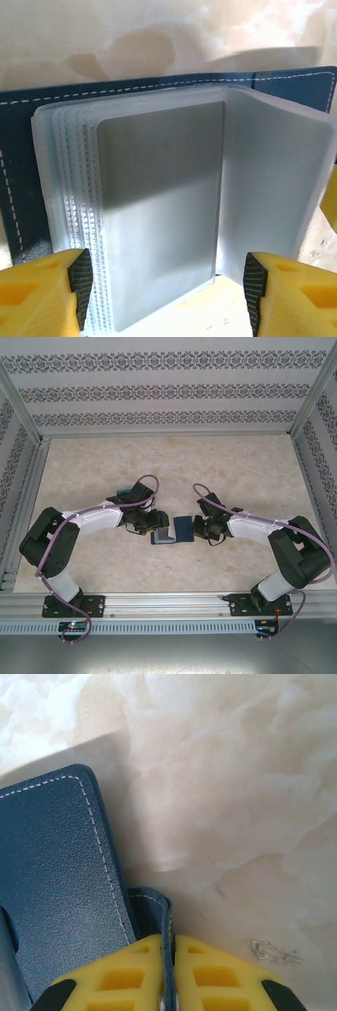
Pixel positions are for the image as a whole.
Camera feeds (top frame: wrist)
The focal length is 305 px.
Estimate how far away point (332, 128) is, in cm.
9.4
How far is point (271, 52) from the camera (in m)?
0.142
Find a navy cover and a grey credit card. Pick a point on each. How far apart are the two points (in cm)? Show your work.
Navy cover: at (9, 167), depth ~ 9.3 cm
Grey credit card: at (160, 198), depth ~ 11.3 cm
Offset in the image plane ~ 4.8 cm
Depth offset = 11.3 - 9.3 = 2.0 cm
Total distance = sqrt(offset in the image plane**2 + depth offset**2) = sqrt(4.8**2 + 2.0**2) = 5.2 cm
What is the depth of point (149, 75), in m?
0.112
